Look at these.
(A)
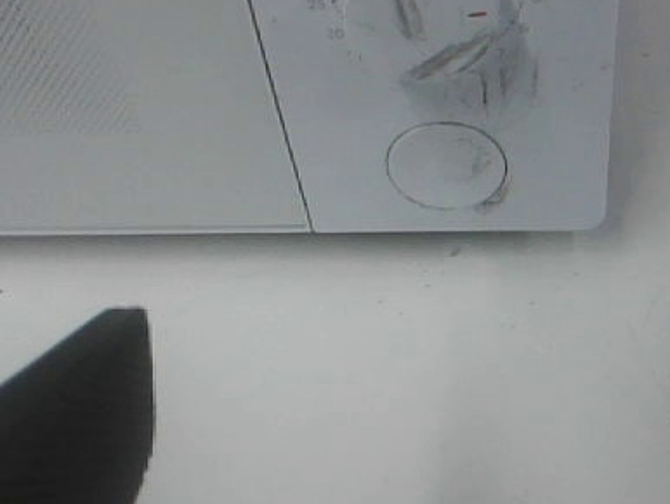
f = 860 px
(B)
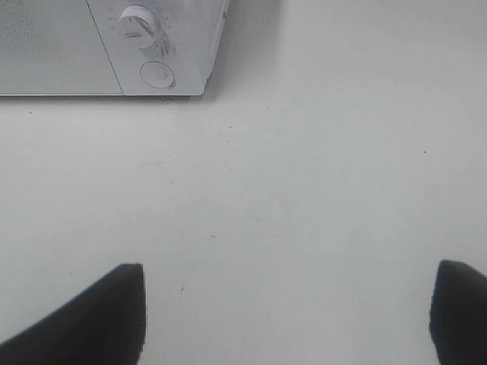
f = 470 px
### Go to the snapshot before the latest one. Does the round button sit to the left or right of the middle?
Right.

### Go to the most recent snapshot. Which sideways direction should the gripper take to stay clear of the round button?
Right.

